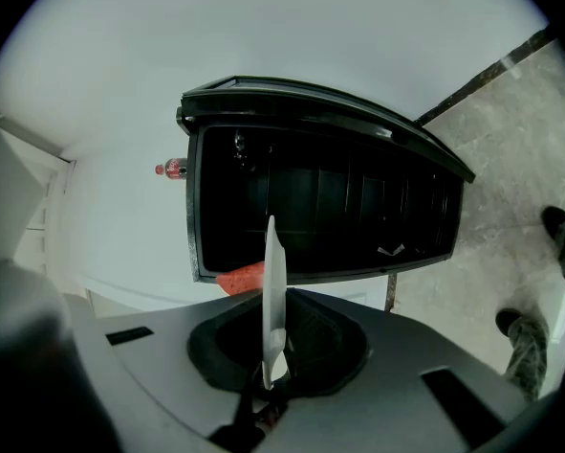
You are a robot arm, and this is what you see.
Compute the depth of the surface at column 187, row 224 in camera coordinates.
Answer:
~29 cm
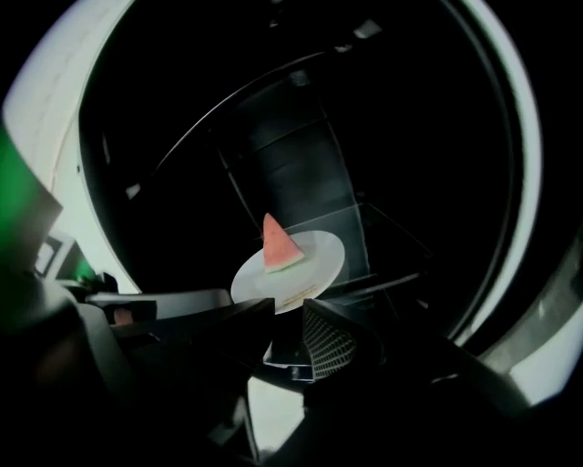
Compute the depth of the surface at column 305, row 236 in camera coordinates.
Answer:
~20 cm
